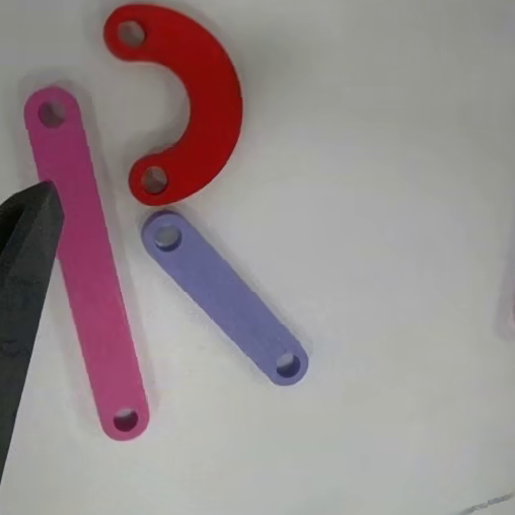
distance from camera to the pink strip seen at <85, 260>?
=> about 22.8 centimeters
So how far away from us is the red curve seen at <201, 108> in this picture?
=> about 23.1 centimeters
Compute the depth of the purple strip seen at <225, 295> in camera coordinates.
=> about 24.7 centimeters
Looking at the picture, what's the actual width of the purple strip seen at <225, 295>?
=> about 1.9 centimeters
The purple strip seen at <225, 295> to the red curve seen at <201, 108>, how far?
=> about 6.9 centimeters
